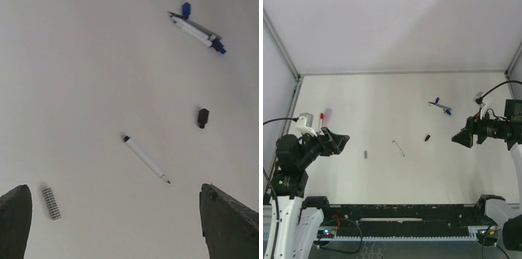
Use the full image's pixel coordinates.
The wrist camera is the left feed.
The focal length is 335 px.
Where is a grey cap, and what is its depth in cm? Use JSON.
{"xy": [52, 203], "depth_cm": 36.6}
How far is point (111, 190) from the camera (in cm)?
41.1
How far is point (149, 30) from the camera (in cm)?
55.0
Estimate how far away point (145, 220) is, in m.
0.419
